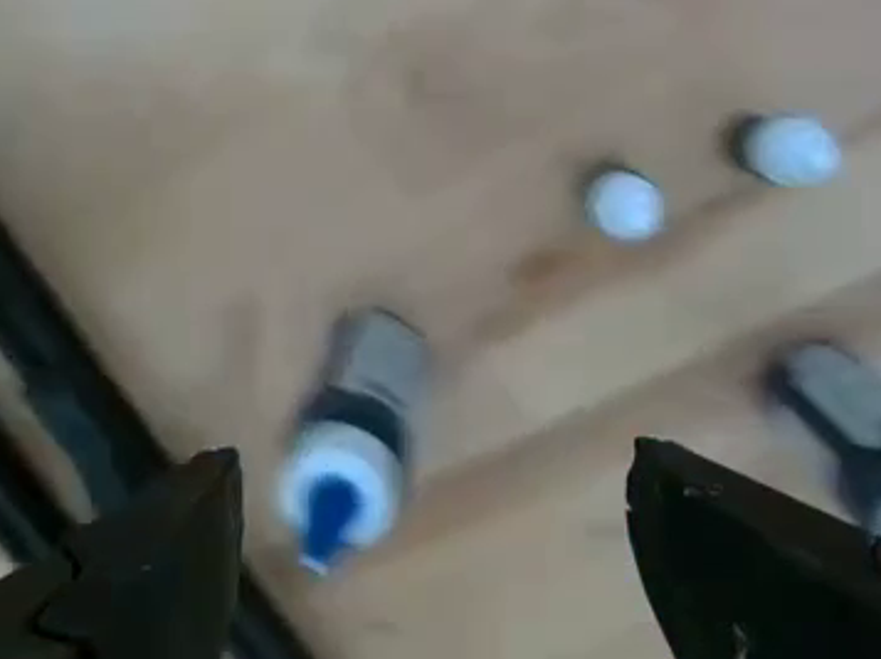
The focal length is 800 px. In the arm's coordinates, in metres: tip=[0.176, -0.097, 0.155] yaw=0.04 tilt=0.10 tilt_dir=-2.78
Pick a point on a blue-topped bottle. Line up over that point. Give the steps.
Blue-topped bottle: pixel (349, 438)
Going straight down, the gripper lands at: (437, 190)
Offset right in the image ≈ -0.022 m
Offset up in the image ≈ -0.049 m
Image right, in the arm's axes = (cos(yaw), sin(yaw)) = (cos(0.04), sin(0.04)) = (0.999, 0.040)
Image up, in the arm's axes = (-sin(yaw), cos(yaw)) = (-0.040, 0.999)
Move = offset right × image right + offset up × image up = -0.022 × (0.999, 0.040) + (-0.049) × (-0.040, 0.999) = (-0.020, -0.050) m
New position = tip + move = (0.176, -0.097) + (-0.020, -0.050) = (0.156, -0.147) m
Length of the move = √((-0.020)² + (-0.050)²) = 0.054 m
Lined up before moving (within 0.02 m)? 0.054 ≥ 0.02, so no
